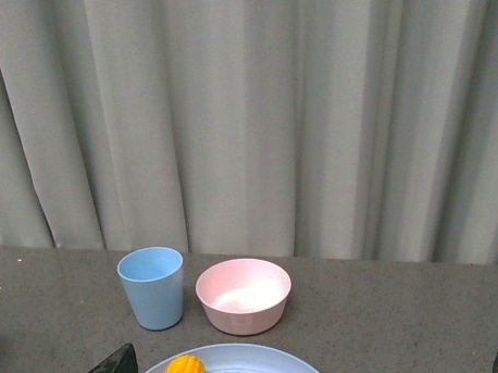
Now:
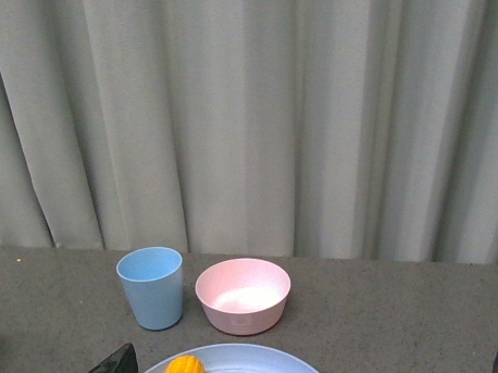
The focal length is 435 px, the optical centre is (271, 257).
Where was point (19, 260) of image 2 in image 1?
[19, 260]
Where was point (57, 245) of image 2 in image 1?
[57, 245]
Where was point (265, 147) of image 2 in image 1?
[266, 147]
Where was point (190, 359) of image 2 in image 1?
[191, 359]
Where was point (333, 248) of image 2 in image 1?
[333, 248]
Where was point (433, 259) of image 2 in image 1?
[433, 259]
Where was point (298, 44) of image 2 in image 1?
[299, 44]
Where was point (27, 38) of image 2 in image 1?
[28, 39]
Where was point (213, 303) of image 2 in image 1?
[214, 304]
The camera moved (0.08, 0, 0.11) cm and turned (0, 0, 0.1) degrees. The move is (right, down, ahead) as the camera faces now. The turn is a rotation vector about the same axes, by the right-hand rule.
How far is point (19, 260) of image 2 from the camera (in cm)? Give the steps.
Same point in image 1: (19, 260)
Lens distortion: small
With the camera's turn undone = (19, 260) rotated by (0, 0, -0.1) degrees = (19, 260)
Parallax in x = 19 - 19 = 0 px, too small to triangulate
Depth by eye: about 68.1 cm
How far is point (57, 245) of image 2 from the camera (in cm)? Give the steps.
Same point in image 1: (57, 245)
Lens distortion: small
With the camera's turn undone = (57, 245) rotated by (0, 0, -0.1) degrees = (57, 245)
Parallax in x = 57 - 57 = 0 px, too small to triangulate
Depth by eye: about 71.7 cm
